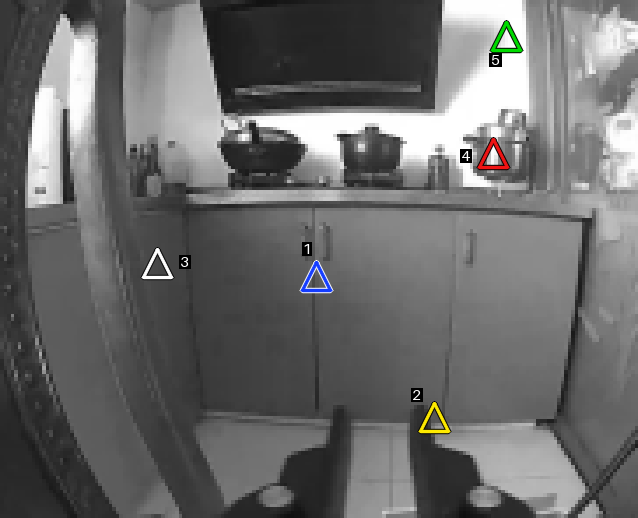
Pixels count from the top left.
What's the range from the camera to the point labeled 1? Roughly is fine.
approximately 1.2 m
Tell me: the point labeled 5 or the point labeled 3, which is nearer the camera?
the point labeled 3
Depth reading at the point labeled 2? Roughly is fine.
approximately 1.3 m
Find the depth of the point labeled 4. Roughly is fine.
approximately 1.4 m
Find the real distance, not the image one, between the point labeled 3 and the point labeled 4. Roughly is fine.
approximately 1.2 m
